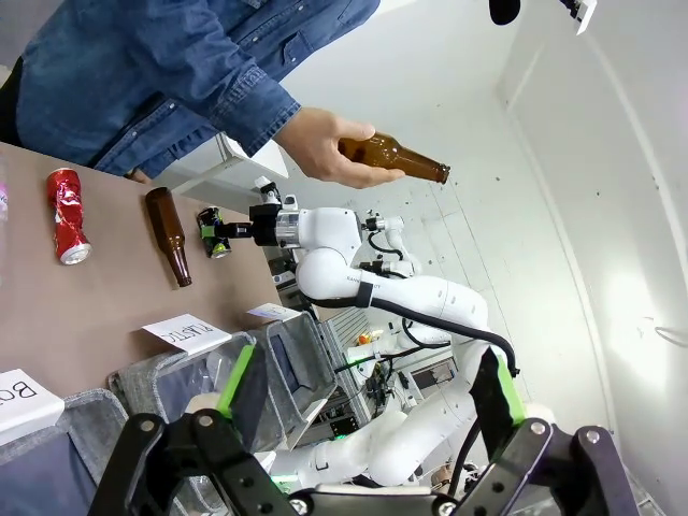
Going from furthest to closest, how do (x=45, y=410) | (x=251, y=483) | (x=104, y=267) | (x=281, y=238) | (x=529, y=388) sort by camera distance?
1. (x=529, y=388)
2. (x=281, y=238)
3. (x=104, y=267)
4. (x=45, y=410)
5. (x=251, y=483)

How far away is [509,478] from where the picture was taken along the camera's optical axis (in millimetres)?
75

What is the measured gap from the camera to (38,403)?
0.263 m

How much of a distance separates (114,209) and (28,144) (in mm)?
202

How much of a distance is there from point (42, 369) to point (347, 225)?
1.897 ft

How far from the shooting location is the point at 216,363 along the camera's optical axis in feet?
2.209

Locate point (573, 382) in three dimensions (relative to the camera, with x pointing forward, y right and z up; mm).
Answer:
(2625, 1731, -808)

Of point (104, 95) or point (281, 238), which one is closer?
point (104, 95)

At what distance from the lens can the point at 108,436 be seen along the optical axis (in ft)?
1.174

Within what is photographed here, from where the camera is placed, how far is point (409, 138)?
9.663 feet

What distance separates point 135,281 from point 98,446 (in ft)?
0.997

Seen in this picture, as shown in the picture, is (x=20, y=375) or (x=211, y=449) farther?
(x=20, y=375)

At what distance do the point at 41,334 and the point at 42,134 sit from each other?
0.336 meters

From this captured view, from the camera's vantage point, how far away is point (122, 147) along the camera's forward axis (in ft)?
1.858

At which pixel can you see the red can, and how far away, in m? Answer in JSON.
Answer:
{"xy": [67, 204], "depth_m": 0.413}

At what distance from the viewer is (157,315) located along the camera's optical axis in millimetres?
602

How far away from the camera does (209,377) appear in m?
0.650

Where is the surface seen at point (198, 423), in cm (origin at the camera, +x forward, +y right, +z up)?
(9.6, -4.2, -3.9)
